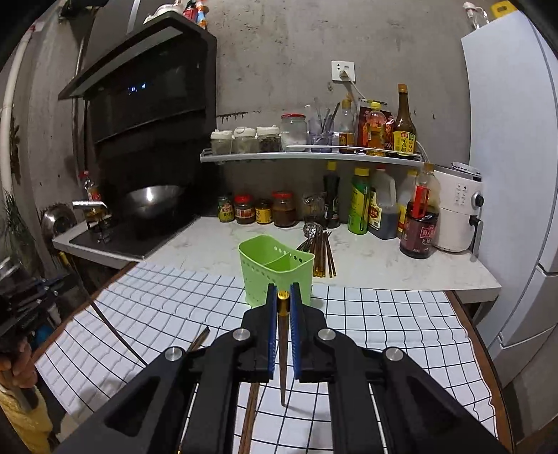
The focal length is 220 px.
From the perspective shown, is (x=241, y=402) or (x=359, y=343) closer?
(x=241, y=402)

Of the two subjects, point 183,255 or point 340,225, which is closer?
point 183,255

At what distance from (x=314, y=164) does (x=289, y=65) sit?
41.7cm

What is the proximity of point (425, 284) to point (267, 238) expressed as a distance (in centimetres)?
43.1

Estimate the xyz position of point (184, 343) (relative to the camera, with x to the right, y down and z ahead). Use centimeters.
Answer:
(-18.0, 21.7, 34.3)

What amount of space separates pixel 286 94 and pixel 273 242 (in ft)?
1.992

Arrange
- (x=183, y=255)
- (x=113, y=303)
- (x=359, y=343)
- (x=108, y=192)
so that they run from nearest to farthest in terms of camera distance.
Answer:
(x=359, y=343) < (x=113, y=303) < (x=183, y=255) < (x=108, y=192)

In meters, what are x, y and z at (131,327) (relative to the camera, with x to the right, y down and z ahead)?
(-0.320, 0.212, 0.356)

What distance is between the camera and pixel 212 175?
901 millimetres

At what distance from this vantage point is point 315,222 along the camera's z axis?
818 millimetres

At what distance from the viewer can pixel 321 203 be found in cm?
80.5

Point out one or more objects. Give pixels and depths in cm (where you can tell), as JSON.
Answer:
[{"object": "slotted spoon", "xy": [311, 230], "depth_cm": 76.8}, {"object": "light green utensil holder", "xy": [275, 269]}, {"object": "white fridge", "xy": [510, 172]}]

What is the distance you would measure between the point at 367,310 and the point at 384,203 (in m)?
0.435

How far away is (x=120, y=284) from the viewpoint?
48.7 cm

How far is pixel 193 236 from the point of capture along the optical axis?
80.6 centimetres

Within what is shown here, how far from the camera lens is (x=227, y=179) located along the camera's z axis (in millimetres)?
912

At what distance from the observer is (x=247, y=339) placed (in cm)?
7.5

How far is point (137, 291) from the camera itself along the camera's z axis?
1.534 feet
